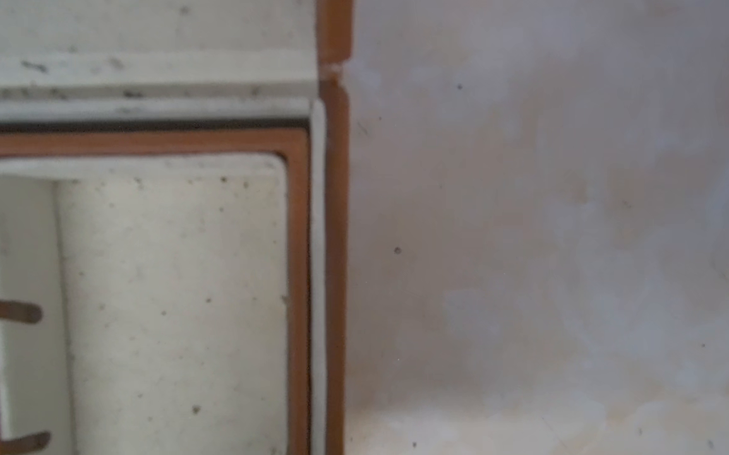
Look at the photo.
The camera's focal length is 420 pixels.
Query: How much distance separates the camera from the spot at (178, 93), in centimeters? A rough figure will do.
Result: 7 cm, roughly.
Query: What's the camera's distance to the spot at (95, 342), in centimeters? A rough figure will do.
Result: Maybe 9 cm.
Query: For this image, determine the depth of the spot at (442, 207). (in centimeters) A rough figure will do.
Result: It's 13 cm away.
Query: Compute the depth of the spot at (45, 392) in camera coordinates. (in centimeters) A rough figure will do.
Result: Maybe 8 cm.
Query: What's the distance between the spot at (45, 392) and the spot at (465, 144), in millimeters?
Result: Roughly 123 mm.
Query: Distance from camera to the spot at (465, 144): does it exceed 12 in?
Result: No.
